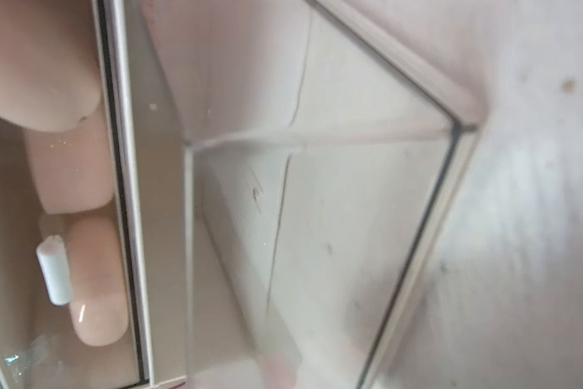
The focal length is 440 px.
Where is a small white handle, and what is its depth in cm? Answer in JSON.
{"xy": [50, 252], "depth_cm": 12.0}
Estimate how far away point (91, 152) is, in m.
0.145
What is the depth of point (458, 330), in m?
0.081
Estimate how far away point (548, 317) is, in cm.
6.3
